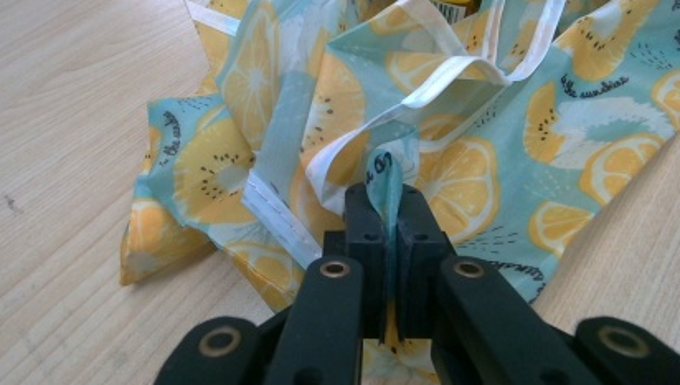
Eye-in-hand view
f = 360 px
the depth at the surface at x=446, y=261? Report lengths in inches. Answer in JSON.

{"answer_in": 2.9}

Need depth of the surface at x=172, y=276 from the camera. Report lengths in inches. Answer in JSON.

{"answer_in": 5.8}

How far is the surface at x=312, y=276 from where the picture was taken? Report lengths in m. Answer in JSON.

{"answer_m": 0.069}

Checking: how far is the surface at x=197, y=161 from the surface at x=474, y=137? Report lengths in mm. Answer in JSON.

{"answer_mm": 107}

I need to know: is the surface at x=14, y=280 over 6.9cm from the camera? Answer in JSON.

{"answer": true}

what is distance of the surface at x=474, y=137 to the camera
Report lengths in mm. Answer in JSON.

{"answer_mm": 136}

